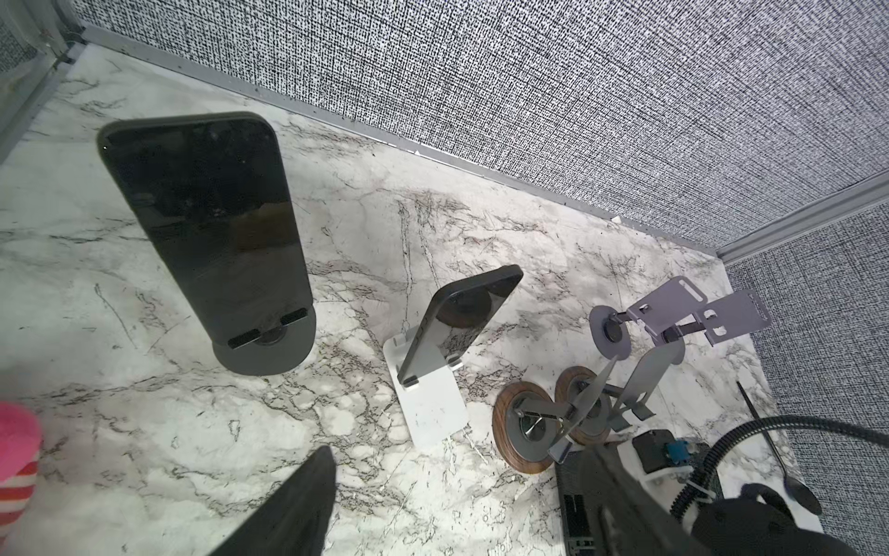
Input: As seen in the frame, should the white stand located at (436, 415) be carried up or down to reach the phone located at (196, 170)?
Output: Up
Input: The phone located at (196, 170) is where the white stand located at (436, 415) has to end up. Which way does it move, left or right?
Output: Left
Input: Would you say the phone located at (196, 170) is farther from the viewer than the white stand located at (436, 415), or closer to the viewer?
Output: Closer
